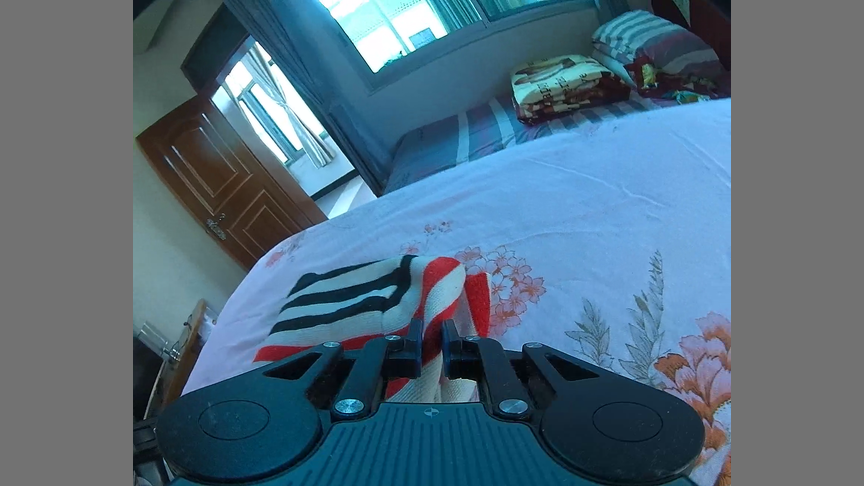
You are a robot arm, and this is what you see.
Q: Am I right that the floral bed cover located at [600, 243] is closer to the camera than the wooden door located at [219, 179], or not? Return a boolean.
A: True
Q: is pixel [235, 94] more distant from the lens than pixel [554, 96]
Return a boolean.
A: True
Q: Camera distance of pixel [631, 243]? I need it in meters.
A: 0.17 m.
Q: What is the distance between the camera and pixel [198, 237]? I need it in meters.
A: 1.48 m.
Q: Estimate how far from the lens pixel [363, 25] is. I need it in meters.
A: 1.38 m.
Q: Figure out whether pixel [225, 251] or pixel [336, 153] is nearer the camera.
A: Pixel [225, 251].
